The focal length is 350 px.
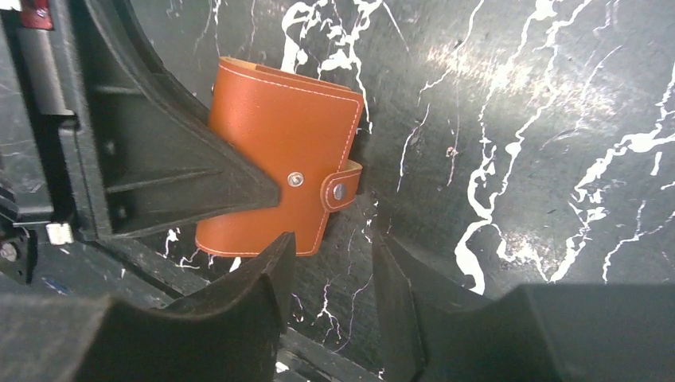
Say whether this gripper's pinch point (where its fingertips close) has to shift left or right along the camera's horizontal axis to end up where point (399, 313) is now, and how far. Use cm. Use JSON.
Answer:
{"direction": "right", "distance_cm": 2.2}

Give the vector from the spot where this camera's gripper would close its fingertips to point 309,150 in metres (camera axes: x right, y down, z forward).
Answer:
(-0.007, -0.040, 0.029)

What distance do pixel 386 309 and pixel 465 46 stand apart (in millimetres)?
149

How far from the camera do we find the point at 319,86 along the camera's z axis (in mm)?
164

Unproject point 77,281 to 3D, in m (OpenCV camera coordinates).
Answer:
(-0.258, 0.086, 0.338)

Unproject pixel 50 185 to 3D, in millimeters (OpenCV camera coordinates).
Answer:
(-105, -4, 125)

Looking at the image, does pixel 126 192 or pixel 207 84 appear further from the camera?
pixel 207 84

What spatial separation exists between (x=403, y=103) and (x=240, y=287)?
0.495 ft

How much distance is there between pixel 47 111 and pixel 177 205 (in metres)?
0.06

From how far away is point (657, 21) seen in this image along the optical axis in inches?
6.15

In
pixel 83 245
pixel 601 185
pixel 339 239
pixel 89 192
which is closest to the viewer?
pixel 89 192

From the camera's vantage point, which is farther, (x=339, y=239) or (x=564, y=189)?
(x=339, y=239)

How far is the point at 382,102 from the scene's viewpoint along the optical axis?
0.670 ft

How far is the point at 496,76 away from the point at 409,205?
0.09 m

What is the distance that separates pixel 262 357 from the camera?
0.263 ft

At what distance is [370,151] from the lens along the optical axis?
21.2 centimetres

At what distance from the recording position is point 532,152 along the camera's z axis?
0.18 meters

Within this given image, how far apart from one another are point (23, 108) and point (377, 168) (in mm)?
163

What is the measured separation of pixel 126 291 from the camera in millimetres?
318

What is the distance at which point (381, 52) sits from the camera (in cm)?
19.9

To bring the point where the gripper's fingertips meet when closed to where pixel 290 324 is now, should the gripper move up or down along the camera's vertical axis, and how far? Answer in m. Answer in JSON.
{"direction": "down", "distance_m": 0.080}

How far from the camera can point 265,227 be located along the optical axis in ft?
0.63

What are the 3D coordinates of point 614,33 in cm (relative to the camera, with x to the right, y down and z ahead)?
(13.1, -7.7, 16.2)

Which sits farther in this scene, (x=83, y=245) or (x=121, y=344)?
(x=83, y=245)

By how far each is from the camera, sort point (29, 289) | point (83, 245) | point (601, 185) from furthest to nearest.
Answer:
point (29, 289) > point (83, 245) > point (601, 185)

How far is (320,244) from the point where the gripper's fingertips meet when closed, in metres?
0.09

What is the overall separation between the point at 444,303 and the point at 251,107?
0.409 ft
